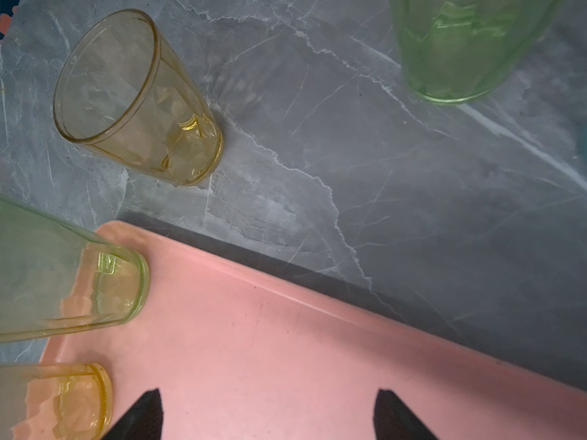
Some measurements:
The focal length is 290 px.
The salmon-pink tray at (267,362): nearer than 1.8 inches to the end effector's fingertips? no
